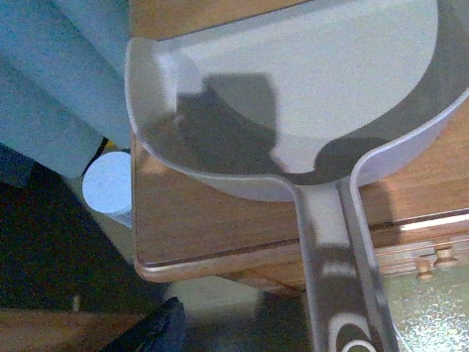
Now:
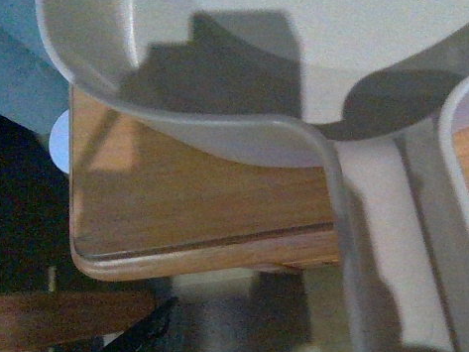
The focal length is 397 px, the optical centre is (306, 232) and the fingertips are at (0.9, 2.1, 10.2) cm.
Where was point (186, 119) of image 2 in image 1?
[214, 176]
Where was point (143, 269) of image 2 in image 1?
[183, 272]
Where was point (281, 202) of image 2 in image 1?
[275, 224]
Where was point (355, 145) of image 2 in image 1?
[313, 188]
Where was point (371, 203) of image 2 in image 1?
[321, 226]
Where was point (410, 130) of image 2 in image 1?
[344, 180]
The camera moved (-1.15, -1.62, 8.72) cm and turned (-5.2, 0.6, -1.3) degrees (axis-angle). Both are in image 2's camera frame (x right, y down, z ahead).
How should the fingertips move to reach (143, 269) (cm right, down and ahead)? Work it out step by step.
Same point in image 1: (183, 272)
Lens distortion: small
Corrected for the turn = (183, 272) rotated by (5.2, -0.6, 1.3) degrees = (179, 233)
Disparity in x = 179 − 143 = 36 px
Pixels from centre = 179 − 306 = -127 px
Depth = (focal length × move right − pixels from centre × move ahead) ÷ disparity = (397 × (-1.15) − (-127) × 8.72) ÷ 36 = (-456.55 − (-1107.44)) ÷ 36 = 650.89 ÷ 36 = 18.1 cm
Right of the camera = (x − centre x) × depth ÷ focal length = (143 − 306) × 18.1 ÷ 397 = -7.4 cm
Down from the camera = (y − centre y) × depth ÷ focal length = (269 − 232) × 18.1 ÷ 397 = 1.7 cm
From the fingertips = (right, down, depth) − fingertips = (-7.4, 1.7, 18.1) − (0.9, 2.1, 10.2) = (-8.3, -0.4, 7.9) cm
Between the fingers? no
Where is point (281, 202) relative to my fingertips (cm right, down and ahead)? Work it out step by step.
Same point in image 1: (275, 224)
Lens distortion: small
Corrected for the turn = (275, 224) rotated by (5.2, -0.6, 1.3) degrees = (271, 187)
Disparity in y = 187 − 202 = -15 px
Pixels from centre = 187 − 232 = -45 px
Depth = (focal length × move down − pixels from centre × move ahead) ÷ disparity = (397 × (-1.62) − (-45) × 8.72) ÷ (-15) = (-643.14 − (-392.4)) ÷ (-15) = -250.74 ÷ (-15) = 16.7 cm
Right of the camera = (x − centre x) × depth ÷ focal length = (281 − 306) × 16.7 ÷ 397 = -1.1 cm
Down from the camera = (y − centre y) × depth ÷ focal length = (202 − 232) × 16.7 ÷ 397 = -1.3 cm
From the fingertips = (right, down, depth) − fingertips = (-1.1, -1.3, 16.7) − (0.9, 2.1, 10.2) = (-2.0, -3.4, 6.5) cm
Between the fingers? no
